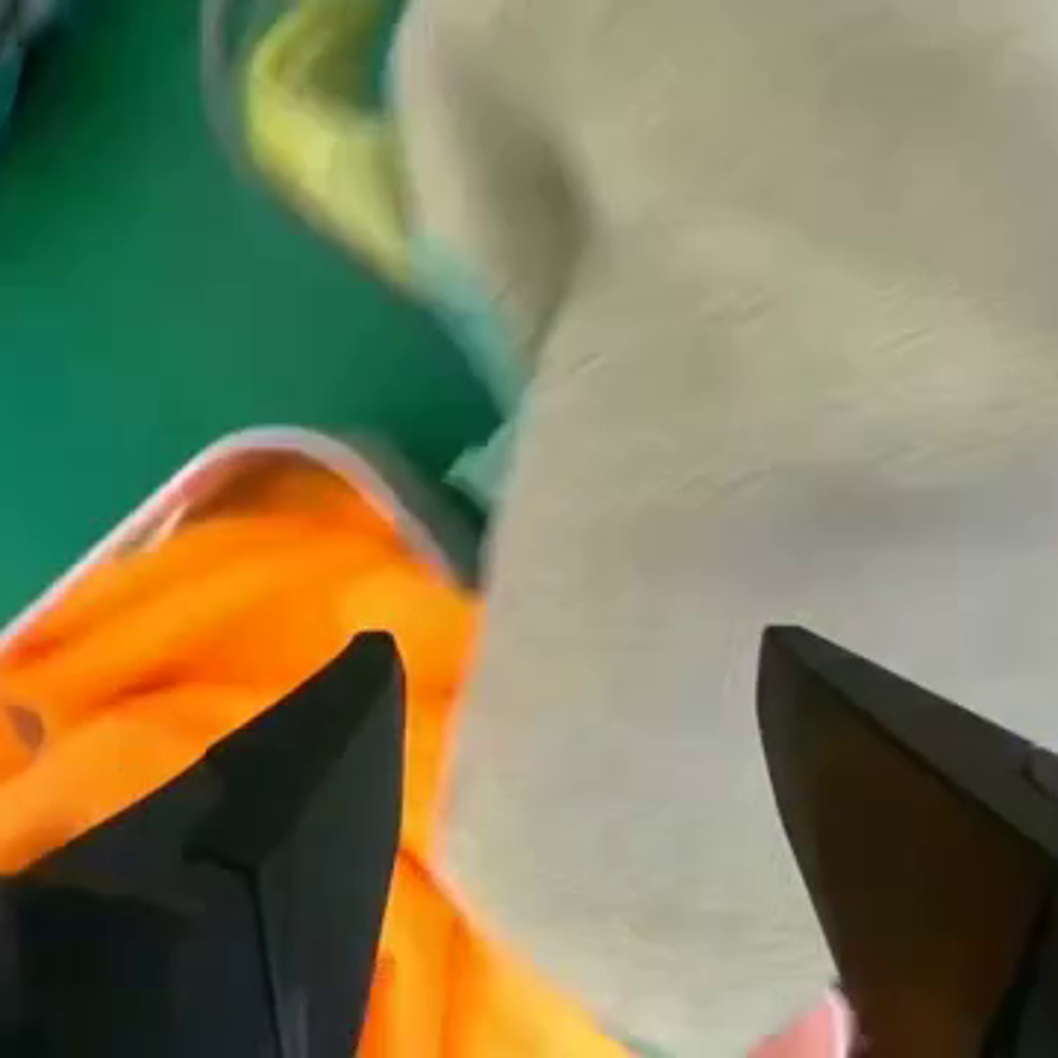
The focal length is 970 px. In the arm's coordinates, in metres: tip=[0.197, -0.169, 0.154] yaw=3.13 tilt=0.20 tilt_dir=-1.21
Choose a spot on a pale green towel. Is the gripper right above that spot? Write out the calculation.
Pale green towel: pixel (812, 383)
Going straight down, the gripper lands at: (572, 596)
Offset right in the image ≈ 0.037 m
Offset up in the image ≈ 0.033 m
Image right, in the arm's axes = (cos(yaw), sin(yaw)) = (cos(3.13), sin(3.13)) = (-1.000, 0.012)
Image up, in the arm's axes = (-sin(yaw), cos(yaw)) = (-0.012, -1.000)
Move = offset right · image right + offset up · image up = 0.037 · (-1.000, 0.012) + 0.033 · (-0.012, -1.000) = (-0.037, -0.033) m
New position = tip + move = (0.197, -0.169) + (-0.037, -0.033) = (0.160, -0.202) m
Length of the move = √((-0.037)² + (-0.033)²) = 0.050 m
Lined up (within 0.02 m)? 0.050 ≥ 0.02, so no
